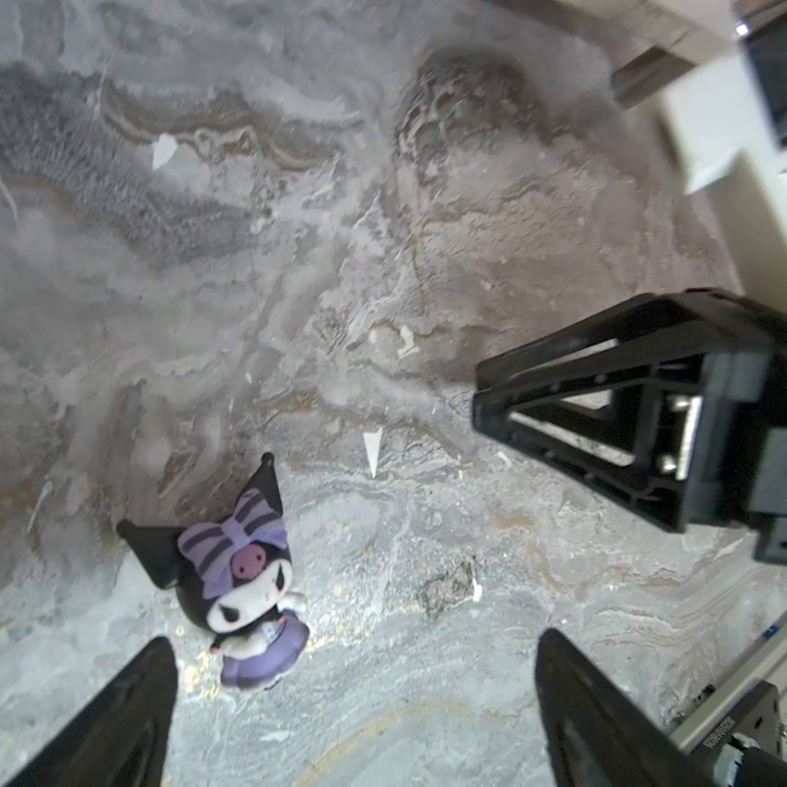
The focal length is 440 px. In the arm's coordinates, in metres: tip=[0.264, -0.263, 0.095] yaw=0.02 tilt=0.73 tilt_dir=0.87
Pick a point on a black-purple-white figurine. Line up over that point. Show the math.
Black-purple-white figurine: at (226, 566)
Where the gripper would land: (281, 586)
Error right in the picture: about -0.016 m
Error up in the picture: about 0.008 m
Picture right, in the arm's axes = (cos(yaw), sin(yaw)) = (cos(0.02), sin(0.02)) = (1.000, 0.020)
Picture up, in the arm's axes = (-sin(yaw), cos(yaw)) = (-0.020, 1.000)
Move = error right * picture right + error up * picture up = -0.016 * (1.000, 0.020) + 0.008 * (-0.020, 1.000) = (-0.016, 0.008) m
New position = tip + move = (0.264, -0.263) + (-0.016, 0.008) = (0.248, -0.255) m
Distance to move = sqrt((-0.016)^2 + 0.008^2) = 0.018 m
Lined up before the move (within 0.02 m)? 0.018 < 0.02, so yes
